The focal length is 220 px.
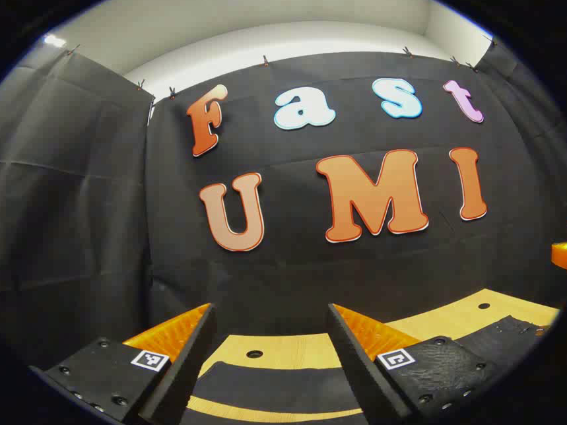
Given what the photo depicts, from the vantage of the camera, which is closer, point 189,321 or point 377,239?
point 189,321

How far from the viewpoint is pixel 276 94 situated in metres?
0.69

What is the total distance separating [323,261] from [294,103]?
0.65 metres

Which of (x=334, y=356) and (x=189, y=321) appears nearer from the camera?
(x=189, y=321)

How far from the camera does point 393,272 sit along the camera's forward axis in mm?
647

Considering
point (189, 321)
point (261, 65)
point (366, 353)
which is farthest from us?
point (261, 65)

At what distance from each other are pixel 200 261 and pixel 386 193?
2.552 ft

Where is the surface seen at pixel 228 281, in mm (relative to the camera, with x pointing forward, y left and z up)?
(803, 224, -322)

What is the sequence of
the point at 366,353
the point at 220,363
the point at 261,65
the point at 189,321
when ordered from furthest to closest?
the point at 261,65 → the point at 220,363 → the point at 189,321 → the point at 366,353

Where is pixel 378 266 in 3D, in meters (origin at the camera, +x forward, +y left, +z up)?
(0.659, -0.332, -0.209)

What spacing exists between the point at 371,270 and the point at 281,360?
0.46 meters

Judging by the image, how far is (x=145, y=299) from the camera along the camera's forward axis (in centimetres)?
74.8

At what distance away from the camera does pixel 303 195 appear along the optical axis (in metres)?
0.70

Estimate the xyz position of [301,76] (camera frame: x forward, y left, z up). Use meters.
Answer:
(0.657, -0.079, 0.593)

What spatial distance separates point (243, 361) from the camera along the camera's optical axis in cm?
50.7

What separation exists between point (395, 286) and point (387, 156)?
0.51 m

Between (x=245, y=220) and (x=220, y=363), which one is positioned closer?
(x=220, y=363)

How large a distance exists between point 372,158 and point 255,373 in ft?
2.72

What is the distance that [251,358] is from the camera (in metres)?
0.54

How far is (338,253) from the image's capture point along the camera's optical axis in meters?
0.69

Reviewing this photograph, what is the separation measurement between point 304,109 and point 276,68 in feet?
0.89

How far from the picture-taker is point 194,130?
2.640ft

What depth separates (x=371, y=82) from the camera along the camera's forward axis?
0.59 m
